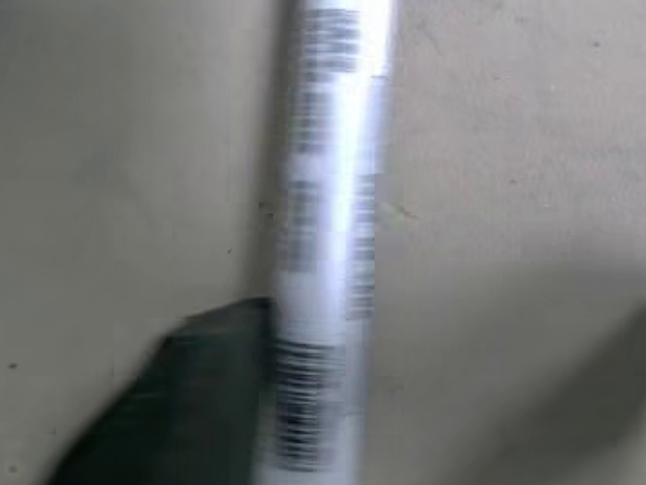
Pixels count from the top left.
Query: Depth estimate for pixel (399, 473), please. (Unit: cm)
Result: Approximately 11.5 cm.
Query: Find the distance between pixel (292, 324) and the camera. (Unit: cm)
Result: That's 10.3 cm.
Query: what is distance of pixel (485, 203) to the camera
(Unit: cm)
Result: Depth: 11.0 cm.
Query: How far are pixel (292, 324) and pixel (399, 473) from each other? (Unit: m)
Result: Approximately 0.032 m.
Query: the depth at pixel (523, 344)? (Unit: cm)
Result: Roughly 11.0 cm.
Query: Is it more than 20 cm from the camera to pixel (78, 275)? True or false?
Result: False.
